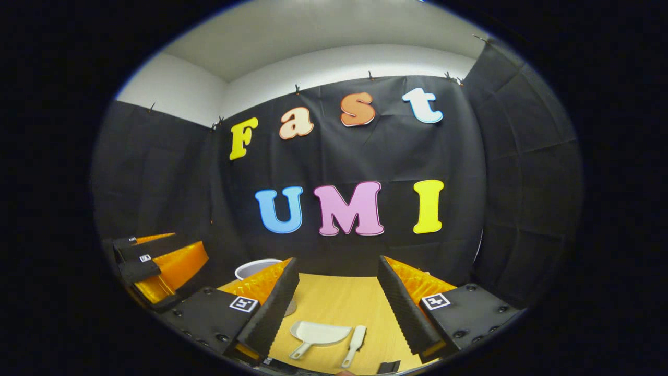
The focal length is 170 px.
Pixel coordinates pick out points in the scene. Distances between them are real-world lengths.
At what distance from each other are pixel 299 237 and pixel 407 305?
630mm

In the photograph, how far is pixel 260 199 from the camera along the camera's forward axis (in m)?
0.677

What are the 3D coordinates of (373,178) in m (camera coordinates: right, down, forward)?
(0.132, -0.051, 0.554)

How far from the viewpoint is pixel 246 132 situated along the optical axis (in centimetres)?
68.4

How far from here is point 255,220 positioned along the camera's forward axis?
70.0cm

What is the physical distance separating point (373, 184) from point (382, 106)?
32.9cm

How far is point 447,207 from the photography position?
500mm

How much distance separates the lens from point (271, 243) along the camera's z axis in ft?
2.270

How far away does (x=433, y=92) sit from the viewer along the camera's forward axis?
463 mm

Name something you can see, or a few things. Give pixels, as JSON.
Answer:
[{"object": "wooden desktop", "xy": [339, 300]}, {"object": "dustpan", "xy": [319, 334]}, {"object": "small broom", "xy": [355, 339]}]

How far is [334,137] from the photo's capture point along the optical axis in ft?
1.877

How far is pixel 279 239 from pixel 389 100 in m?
0.789

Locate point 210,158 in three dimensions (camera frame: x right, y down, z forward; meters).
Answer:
(-0.665, -0.203, 0.694)

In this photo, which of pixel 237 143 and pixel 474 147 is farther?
pixel 237 143

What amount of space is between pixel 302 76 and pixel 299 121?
1.164 ft

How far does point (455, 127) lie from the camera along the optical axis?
457 mm

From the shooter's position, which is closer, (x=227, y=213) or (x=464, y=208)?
(x=464, y=208)
